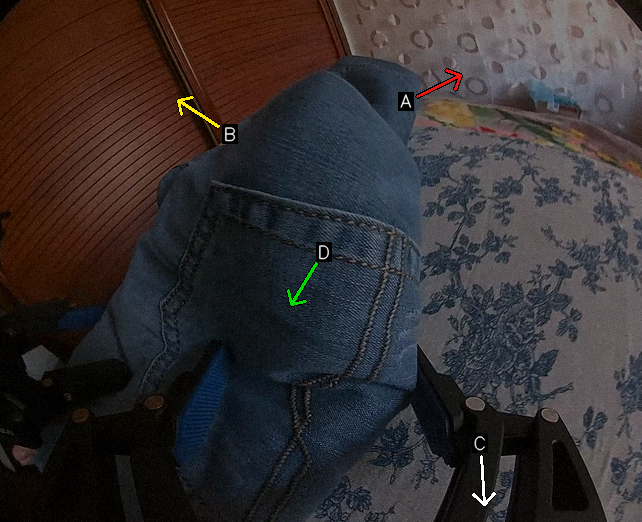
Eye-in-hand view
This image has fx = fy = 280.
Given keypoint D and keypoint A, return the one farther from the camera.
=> Keypoint A
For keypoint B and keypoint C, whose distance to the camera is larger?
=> Keypoint B
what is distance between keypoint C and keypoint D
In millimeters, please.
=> About 82 mm
